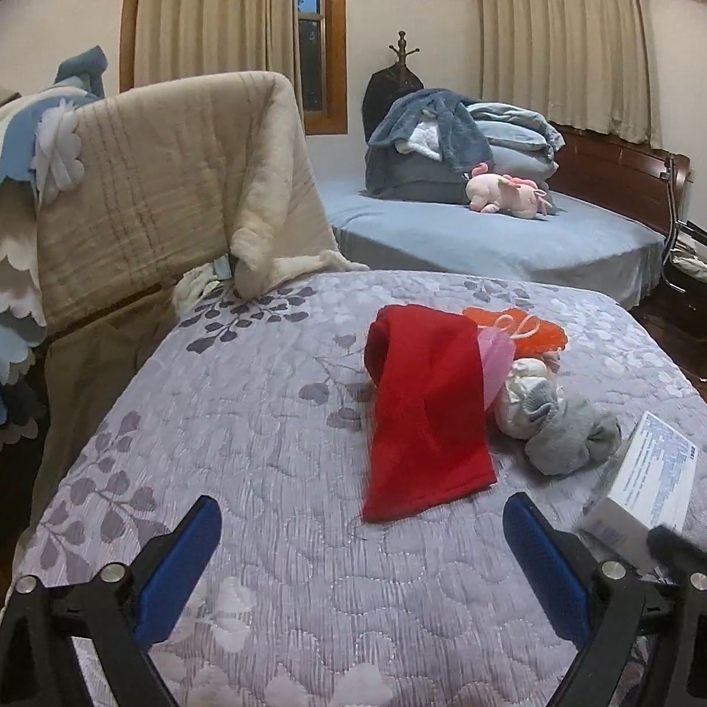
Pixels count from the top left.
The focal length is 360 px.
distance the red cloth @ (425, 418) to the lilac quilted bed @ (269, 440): 10.4 centimeters.
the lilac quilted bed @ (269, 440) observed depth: 22.6 centimeters.
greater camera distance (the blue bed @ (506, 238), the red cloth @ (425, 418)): The blue bed.
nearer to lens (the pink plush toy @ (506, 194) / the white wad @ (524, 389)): The white wad.
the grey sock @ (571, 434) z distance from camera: 17.8 centimeters.
